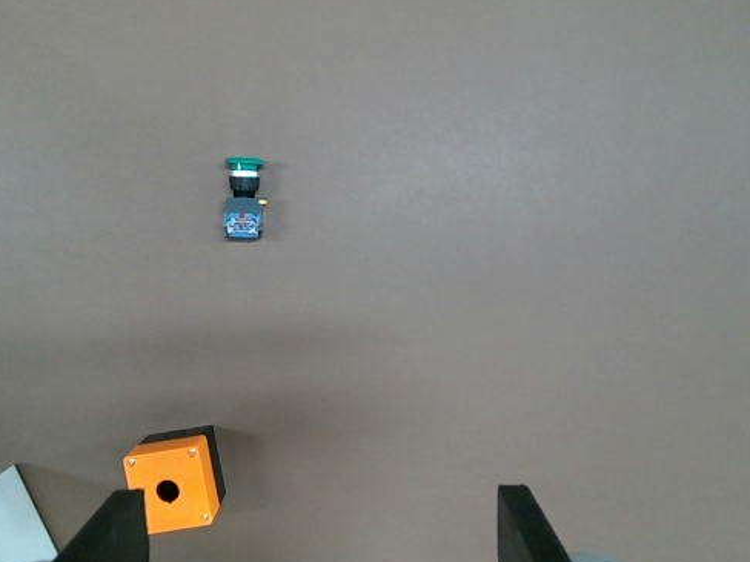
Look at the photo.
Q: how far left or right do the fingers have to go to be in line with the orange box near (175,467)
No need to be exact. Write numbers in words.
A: left sixteen centimetres
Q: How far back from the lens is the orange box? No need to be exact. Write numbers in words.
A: fifty-five centimetres
